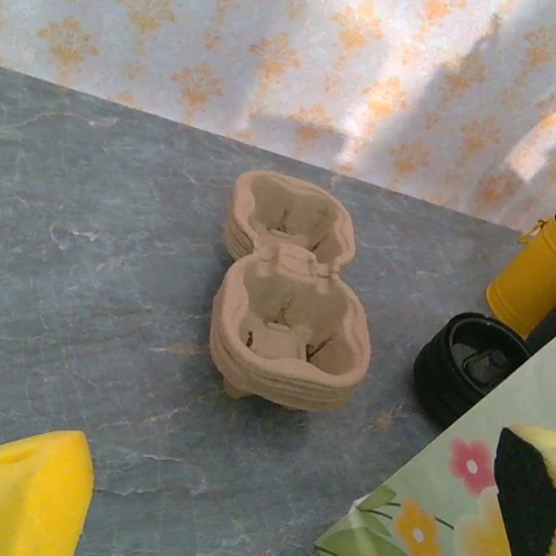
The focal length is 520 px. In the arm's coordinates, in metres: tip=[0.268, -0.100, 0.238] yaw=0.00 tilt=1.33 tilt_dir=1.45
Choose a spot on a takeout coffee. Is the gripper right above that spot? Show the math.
Takeout coffee: pixel (469, 365)
Where the gripper would land: below the picture
Error right in the picture ≈ 0.235 m
Error up in the picture ≈ 0.213 m
Picture right, in the arm's axes = (cos(yaw), sin(yaw)) = (cos(0.00), sin(0.00)) = (1.000, 0.000)
Picture up, in the arm's axes = (-sin(yaw), cos(yaw)) = (0.000, 1.000)
Move = error right × picture right + error up × picture up = 0.235 × (1.000, 0.000) + 0.213 × (0.000, 1.000) = (0.235, 0.213) m
Goal = tip + move = (0.268, -0.100) + (0.235, 0.213) = (0.503, 0.113) m
Length of the move = √(0.235² + 0.213²) = 0.317 m
Lined up (within 0.02 m)? 0.317 ≥ 0.02, so no
